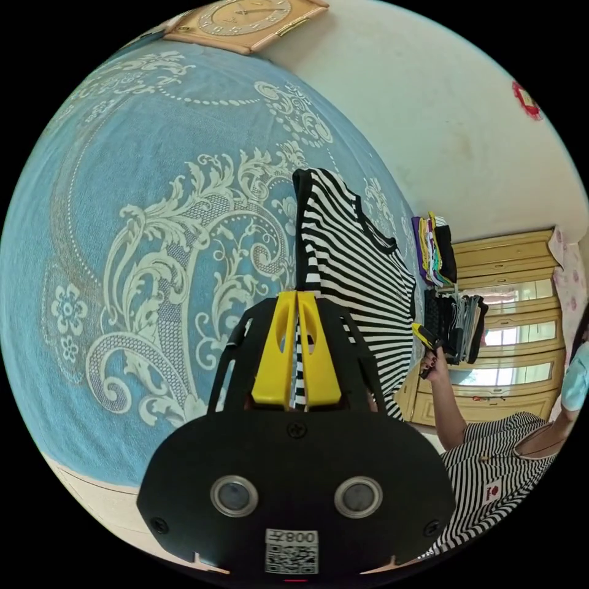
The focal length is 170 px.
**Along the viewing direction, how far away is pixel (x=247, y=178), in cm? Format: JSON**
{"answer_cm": 14.8}

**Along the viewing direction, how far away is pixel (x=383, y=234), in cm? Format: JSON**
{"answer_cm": 39.6}

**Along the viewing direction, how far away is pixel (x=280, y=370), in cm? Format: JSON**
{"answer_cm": 7.1}

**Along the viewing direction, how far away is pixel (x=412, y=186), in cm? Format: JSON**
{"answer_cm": 65.6}

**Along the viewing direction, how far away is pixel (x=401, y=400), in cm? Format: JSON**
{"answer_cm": 128.3}

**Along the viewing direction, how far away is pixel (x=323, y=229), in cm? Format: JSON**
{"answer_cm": 21.1}

